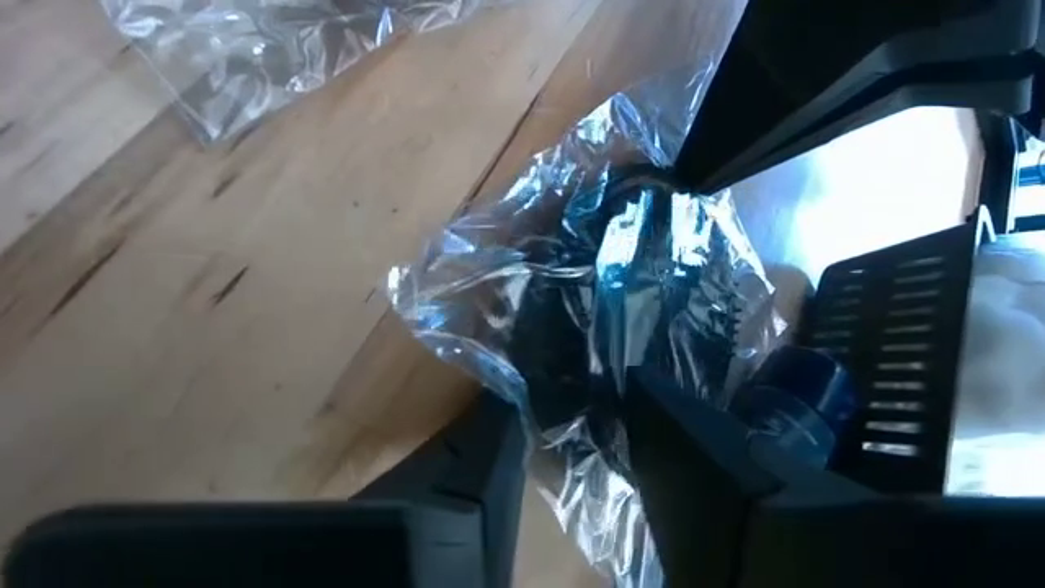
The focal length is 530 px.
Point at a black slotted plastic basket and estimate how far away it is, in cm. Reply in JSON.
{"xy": [884, 320], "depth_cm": 17.0}
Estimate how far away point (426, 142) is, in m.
0.100
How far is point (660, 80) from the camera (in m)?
0.146
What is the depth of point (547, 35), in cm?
12.0
